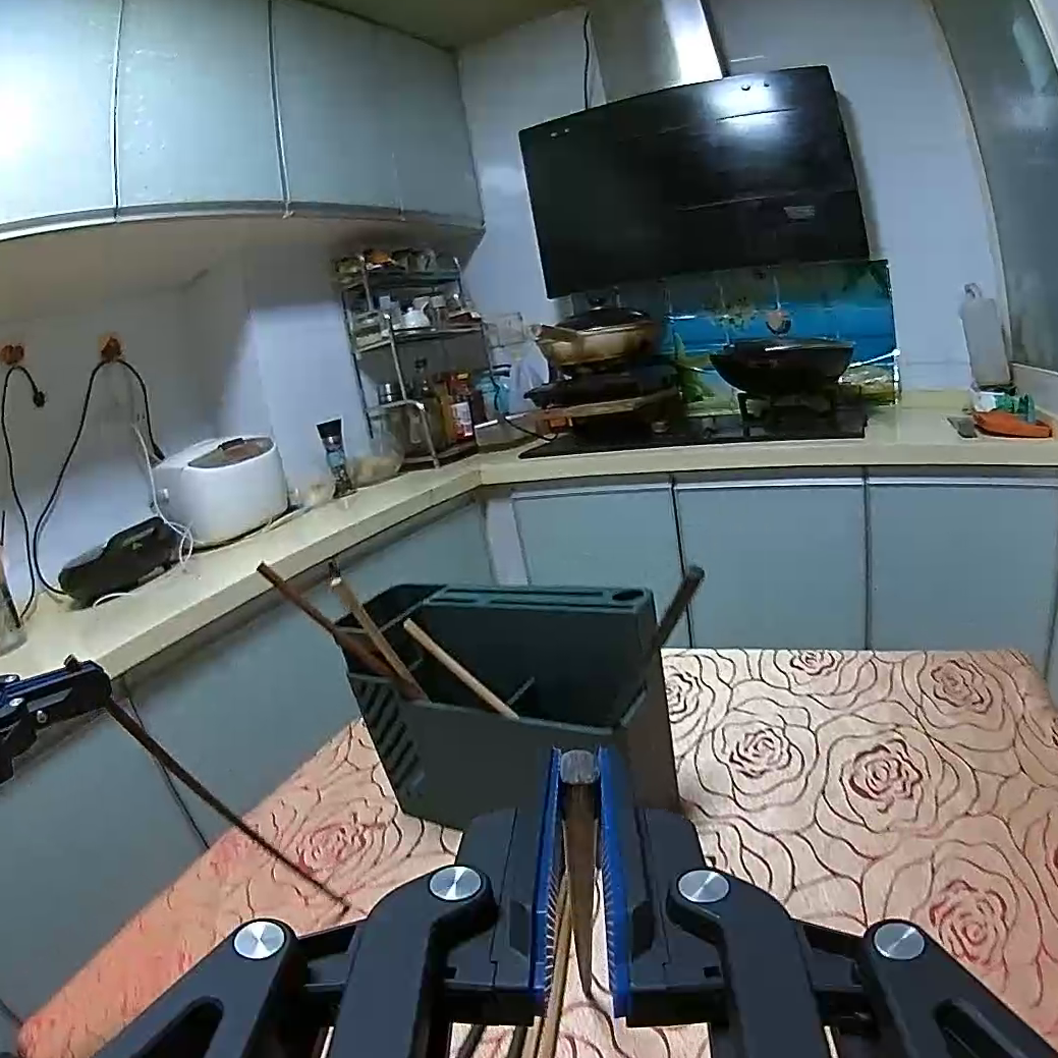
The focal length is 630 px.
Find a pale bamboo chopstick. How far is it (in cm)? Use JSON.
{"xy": [502, 705], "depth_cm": 35.7}
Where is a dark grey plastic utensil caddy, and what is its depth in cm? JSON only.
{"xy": [559, 654], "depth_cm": 37.2}
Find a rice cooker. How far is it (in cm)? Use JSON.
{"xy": [214, 488], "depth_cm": 107.1}
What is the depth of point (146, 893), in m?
0.658
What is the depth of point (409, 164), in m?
1.310
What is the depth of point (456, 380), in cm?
164.8
